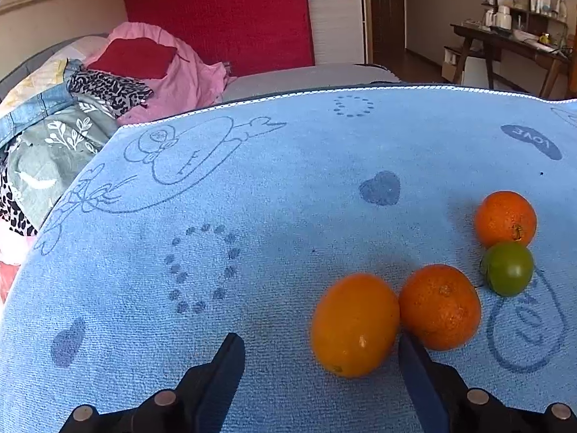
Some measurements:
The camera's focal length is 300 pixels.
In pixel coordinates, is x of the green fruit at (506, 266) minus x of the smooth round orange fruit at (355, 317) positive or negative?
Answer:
positive
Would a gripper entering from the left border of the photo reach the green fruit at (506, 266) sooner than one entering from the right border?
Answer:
no
